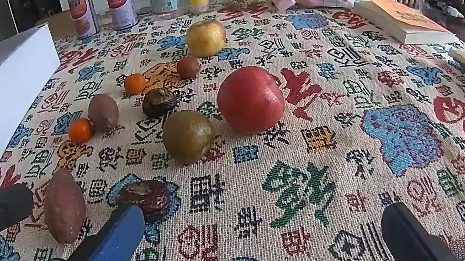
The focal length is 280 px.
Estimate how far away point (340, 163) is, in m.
0.25
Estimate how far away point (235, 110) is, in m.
0.26
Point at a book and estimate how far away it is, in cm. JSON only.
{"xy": [410, 27], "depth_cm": 45.2}
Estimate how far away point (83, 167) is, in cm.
25.9
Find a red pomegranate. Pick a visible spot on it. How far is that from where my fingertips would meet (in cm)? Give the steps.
Where the fingertips would meet: pixel (263, 200), depth ≈ 12.9 cm
Red pomegranate: pixel (250, 99), depth ≈ 25.5 cm
Forward = object depth - fingertip depth = 25.5 - 12.9 = 12.6 cm
Right of the fingertips ≈ -1.1 cm
Down from the fingertips ≈ -5.9 cm
Total distance = √(forward² + right² + down²) = √(12.6² + (-1.1)² + (-5.9)²) = 14.0 cm
